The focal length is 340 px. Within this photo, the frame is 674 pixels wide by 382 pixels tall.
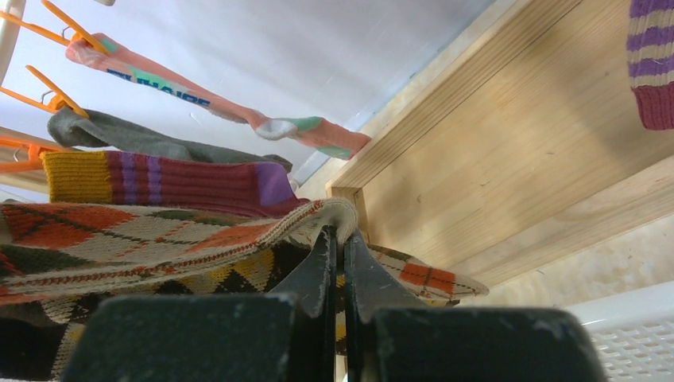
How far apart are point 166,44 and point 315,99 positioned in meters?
0.24

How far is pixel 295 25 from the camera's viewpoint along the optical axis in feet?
1.61

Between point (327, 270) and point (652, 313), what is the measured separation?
174 mm

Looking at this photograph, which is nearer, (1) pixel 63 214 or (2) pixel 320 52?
(1) pixel 63 214

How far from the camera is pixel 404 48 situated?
52.9cm

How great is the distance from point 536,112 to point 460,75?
98 mm

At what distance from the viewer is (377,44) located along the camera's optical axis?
1.715 feet

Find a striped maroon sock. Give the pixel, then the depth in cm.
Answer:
(175, 183), 30.5 cm

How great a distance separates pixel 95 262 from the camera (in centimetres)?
14.2

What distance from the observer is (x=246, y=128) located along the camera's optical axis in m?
0.63

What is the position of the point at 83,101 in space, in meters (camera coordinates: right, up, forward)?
(-0.423, 0.146, 0.553)

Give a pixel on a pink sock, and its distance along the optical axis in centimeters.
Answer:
(199, 99), 36.1 centimeters

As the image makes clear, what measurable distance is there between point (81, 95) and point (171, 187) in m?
0.39

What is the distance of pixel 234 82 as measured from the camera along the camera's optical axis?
561mm

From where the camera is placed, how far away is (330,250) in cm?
11.2

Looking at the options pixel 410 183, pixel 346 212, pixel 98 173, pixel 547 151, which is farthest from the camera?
pixel 410 183

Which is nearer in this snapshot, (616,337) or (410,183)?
(616,337)

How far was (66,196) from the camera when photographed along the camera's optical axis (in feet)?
0.84

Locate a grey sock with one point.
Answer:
(134, 140)

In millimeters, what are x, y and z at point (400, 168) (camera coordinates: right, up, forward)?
(83, 33, 492)
